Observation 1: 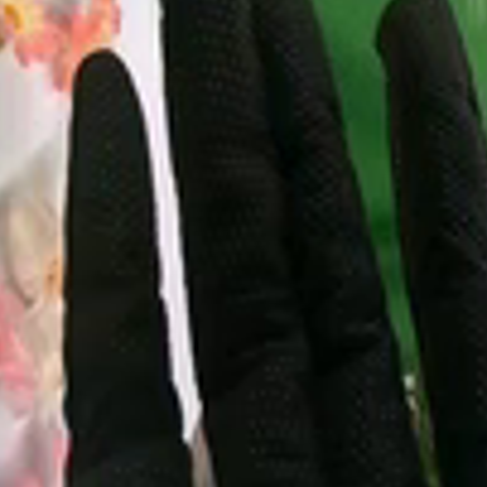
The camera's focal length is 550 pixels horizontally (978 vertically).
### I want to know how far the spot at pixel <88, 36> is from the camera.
I'd estimate 33 cm.

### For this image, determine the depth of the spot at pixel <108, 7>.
Around 34 cm.

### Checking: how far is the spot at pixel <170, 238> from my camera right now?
It's about 44 cm away.

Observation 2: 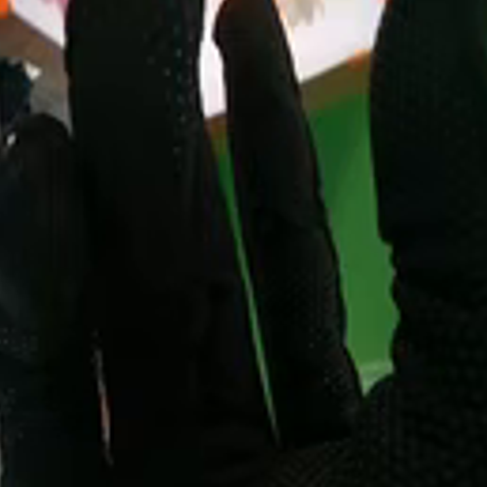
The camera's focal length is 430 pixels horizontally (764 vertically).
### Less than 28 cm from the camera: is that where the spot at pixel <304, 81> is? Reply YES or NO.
NO.

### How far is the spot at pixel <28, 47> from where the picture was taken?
Maybe 24 cm.

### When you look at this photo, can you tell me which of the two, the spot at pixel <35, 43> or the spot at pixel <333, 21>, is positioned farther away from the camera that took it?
The spot at pixel <333, 21> is more distant.

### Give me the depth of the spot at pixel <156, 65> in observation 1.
Approximately 44 cm.

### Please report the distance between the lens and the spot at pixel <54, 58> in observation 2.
Roughly 25 cm.

